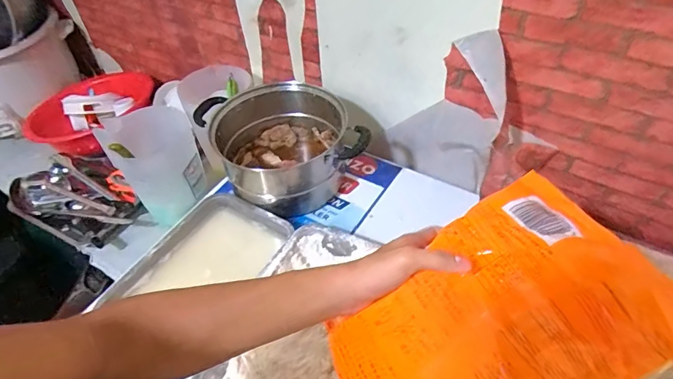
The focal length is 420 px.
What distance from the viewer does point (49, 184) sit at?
976 mm

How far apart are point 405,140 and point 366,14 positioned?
262 millimetres

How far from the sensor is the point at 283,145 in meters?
0.894

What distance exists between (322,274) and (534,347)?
0.211 metres

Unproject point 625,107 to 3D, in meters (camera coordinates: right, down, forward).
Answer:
(0.437, -0.124, 0.638)

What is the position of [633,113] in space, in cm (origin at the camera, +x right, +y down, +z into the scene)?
(44.9, -11.6, 63.6)

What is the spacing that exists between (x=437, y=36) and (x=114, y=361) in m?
0.721

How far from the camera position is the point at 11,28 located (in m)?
1.022

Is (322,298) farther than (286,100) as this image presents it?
No

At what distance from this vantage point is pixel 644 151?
0.651 metres

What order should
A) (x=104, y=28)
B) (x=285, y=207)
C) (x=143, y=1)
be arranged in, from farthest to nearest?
(x=104, y=28) > (x=143, y=1) > (x=285, y=207)

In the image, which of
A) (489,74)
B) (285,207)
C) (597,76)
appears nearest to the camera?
(597,76)

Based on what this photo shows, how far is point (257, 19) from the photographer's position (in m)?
0.907

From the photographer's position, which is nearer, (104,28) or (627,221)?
(627,221)

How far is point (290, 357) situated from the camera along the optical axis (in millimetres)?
624

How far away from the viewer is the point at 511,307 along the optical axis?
0.404 meters

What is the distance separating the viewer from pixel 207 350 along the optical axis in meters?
0.384

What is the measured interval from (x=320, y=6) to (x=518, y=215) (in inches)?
23.47

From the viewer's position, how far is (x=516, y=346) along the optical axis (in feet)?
1.307

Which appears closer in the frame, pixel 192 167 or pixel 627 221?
pixel 627 221

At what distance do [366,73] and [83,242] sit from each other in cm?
71.5

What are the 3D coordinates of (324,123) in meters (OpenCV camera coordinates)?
(-0.026, -0.141, 0.895)

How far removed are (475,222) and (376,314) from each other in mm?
138
